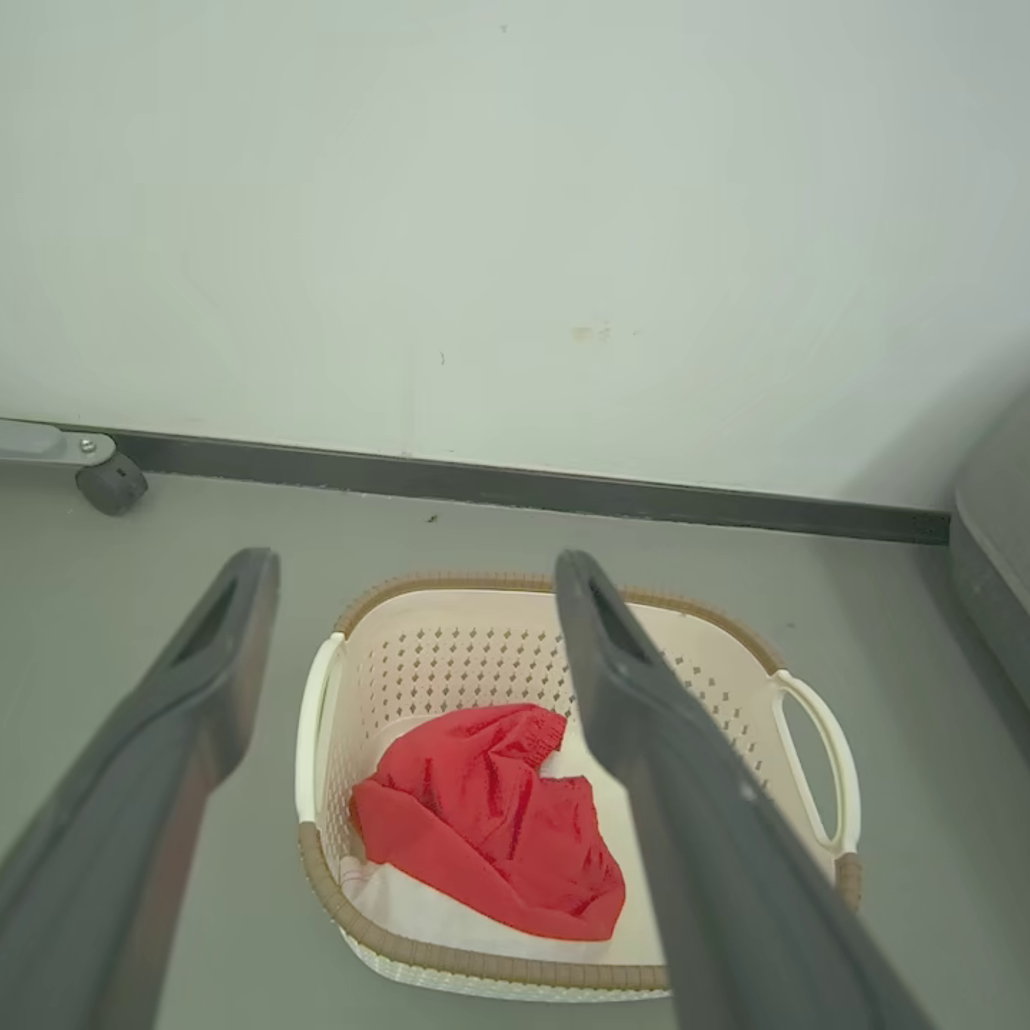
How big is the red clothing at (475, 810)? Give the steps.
True size ≈ 15.0 cm
Edge pixels: (441, 715), (517, 928)
Apparent size = √((517 − 441)² + (928 − 715)²) = 226 px
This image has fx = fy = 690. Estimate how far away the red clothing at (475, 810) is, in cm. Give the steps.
Distance from the camera = focal length × true size ÷ apparent size = 690 × 15.0 ÷ 226 = 45.8 cm
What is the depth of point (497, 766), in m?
0.453
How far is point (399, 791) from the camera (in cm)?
43.6
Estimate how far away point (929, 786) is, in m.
0.555
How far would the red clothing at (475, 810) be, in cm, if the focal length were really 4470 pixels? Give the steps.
Distance from the camera = focal length × true size ÷ apparent size = 4470 × 15.0 ÷ 226 = 296.7 cm
